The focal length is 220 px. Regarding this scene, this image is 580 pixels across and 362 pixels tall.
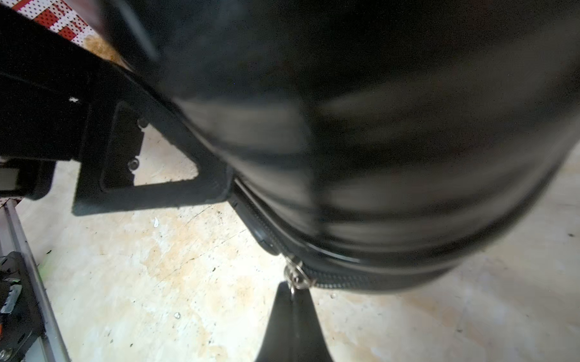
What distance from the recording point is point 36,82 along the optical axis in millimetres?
80

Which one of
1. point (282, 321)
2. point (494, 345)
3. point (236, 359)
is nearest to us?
point (282, 321)

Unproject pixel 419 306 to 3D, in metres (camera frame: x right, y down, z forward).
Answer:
(0.099, 0.089, 0.166)

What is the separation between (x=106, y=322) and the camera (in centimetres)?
25.2

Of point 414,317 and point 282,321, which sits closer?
point 282,321

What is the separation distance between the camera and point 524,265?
15.7 cm

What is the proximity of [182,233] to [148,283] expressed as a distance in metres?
0.06

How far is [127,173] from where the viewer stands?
110 millimetres

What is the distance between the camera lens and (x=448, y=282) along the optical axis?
0.17 m

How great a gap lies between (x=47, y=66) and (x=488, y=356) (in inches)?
10.81

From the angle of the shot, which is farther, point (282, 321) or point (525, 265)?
point (525, 265)

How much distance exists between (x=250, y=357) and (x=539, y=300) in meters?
0.22

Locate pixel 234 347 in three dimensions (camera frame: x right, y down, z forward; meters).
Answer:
(-0.050, 0.140, 0.194)

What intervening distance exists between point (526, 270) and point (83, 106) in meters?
0.29

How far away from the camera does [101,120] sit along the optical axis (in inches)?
4.11

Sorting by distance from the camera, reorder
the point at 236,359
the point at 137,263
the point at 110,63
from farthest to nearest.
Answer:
the point at 137,263, the point at 236,359, the point at 110,63

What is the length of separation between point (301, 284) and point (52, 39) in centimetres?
13.4

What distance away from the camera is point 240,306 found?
209 millimetres

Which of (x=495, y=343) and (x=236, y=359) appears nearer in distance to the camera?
(x=495, y=343)

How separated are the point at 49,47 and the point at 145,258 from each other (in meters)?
0.26

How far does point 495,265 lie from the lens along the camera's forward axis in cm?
16.3

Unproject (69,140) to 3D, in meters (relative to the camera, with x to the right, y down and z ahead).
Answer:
(-0.109, -0.019, 0.105)

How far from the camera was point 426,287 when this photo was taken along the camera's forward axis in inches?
6.70
